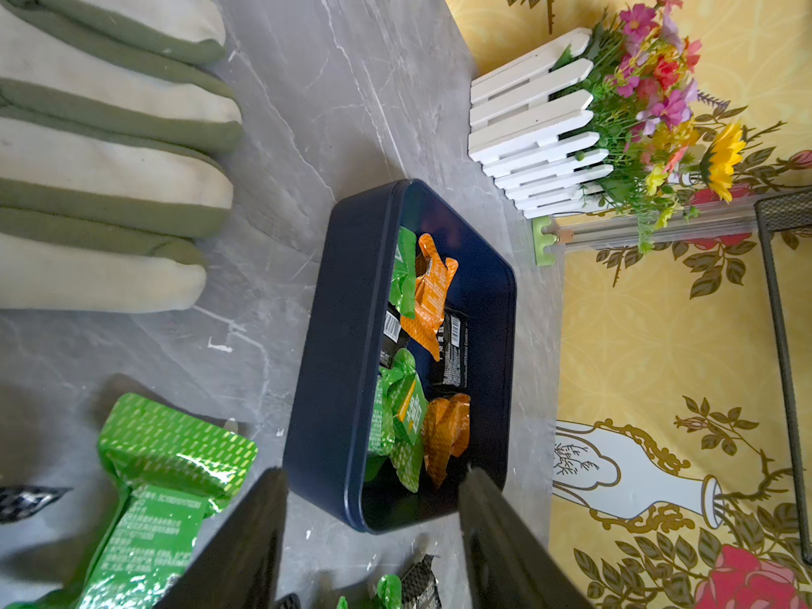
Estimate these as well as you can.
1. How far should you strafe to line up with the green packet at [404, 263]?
Right: 2.7 cm
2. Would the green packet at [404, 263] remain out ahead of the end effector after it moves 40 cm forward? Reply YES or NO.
NO
